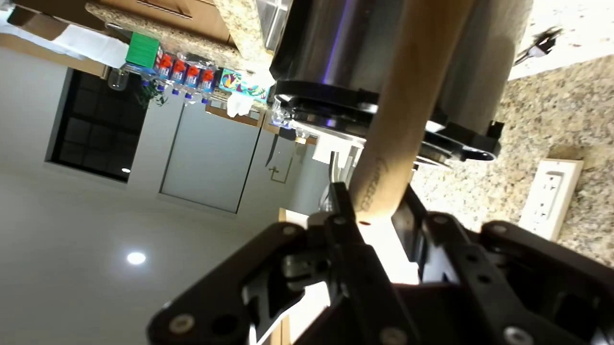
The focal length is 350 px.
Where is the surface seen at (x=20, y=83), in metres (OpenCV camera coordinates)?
(-3.766, -1.174, 4.598)

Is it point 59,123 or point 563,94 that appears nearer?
point 563,94

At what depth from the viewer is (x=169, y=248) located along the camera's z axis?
497.4 cm

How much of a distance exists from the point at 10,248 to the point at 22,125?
160.4cm

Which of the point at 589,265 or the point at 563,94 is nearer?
the point at 589,265

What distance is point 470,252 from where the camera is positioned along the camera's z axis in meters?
0.101

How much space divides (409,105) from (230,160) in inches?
205.28

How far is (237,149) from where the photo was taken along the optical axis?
16.986 feet

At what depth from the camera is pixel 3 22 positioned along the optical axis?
137.11 inches

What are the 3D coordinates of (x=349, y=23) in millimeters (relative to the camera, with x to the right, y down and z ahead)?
(35, -131, 307)

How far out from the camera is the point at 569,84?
0.517 m

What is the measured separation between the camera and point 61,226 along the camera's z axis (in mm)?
4663

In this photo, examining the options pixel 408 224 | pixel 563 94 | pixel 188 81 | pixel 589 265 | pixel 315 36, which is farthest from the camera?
pixel 188 81

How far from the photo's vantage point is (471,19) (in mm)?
296

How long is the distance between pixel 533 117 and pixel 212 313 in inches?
25.02

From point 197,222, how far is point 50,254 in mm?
1834

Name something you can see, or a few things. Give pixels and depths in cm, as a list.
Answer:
- spatula handle (402, 109): 14.1 cm

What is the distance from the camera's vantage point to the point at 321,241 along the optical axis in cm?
12.5
